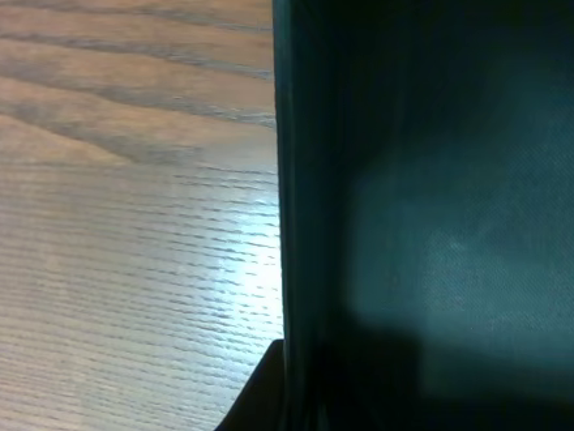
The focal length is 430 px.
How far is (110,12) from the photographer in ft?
0.466

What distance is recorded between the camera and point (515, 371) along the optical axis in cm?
13.9

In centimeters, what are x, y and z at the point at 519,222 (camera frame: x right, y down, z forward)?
(7.0, 0.2, 12.4)

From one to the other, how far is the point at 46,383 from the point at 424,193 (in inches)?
7.51

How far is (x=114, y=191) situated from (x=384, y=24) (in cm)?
11.2

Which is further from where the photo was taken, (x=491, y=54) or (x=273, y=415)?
(x=491, y=54)

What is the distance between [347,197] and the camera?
0.136m

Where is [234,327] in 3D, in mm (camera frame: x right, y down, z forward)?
(-20, 43, 165)

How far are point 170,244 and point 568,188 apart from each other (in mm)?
134

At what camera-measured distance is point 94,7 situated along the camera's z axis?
0.143 metres

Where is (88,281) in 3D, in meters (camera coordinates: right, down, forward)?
(-0.082, 0.027, 0.177)

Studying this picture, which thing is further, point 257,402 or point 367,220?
point 367,220

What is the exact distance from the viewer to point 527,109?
115 mm

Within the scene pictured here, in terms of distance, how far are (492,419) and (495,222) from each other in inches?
2.89

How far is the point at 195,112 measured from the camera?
14.5cm

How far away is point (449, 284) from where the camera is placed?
13.6 centimetres

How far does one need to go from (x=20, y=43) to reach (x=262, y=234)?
0.365ft

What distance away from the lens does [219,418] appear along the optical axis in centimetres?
18.1

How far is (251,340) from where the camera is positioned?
16.5 centimetres

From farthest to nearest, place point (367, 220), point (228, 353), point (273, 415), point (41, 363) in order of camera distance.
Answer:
point (41, 363), point (228, 353), point (367, 220), point (273, 415)

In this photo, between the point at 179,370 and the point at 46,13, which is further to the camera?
the point at 179,370

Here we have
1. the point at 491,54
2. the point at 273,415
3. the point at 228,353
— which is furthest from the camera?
the point at 228,353

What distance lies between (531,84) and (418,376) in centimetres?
10.2
